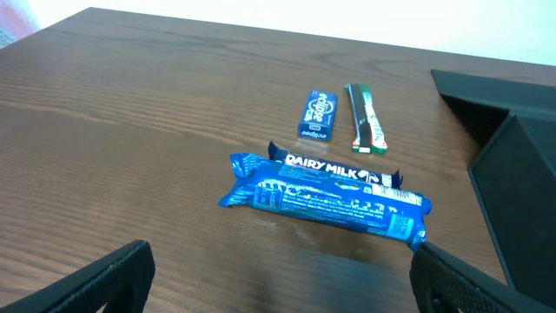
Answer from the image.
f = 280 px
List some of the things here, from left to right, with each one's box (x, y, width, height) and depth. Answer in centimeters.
blue snack package: [219, 153, 213, 97], 24.7 cm
blue snack package: [268, 142, 135, 47], 27.8 cm
blue mint box: [298, 90, 40, 52], 33.8 cm

